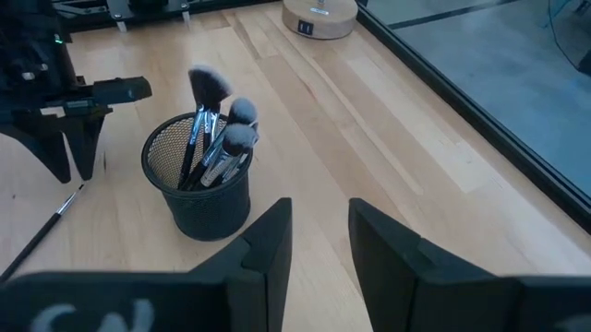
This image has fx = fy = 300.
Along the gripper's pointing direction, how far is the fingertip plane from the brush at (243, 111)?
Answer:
about 14.8 cm
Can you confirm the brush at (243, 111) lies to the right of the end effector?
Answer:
no
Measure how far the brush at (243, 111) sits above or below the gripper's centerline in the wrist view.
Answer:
up: 1.3 cm
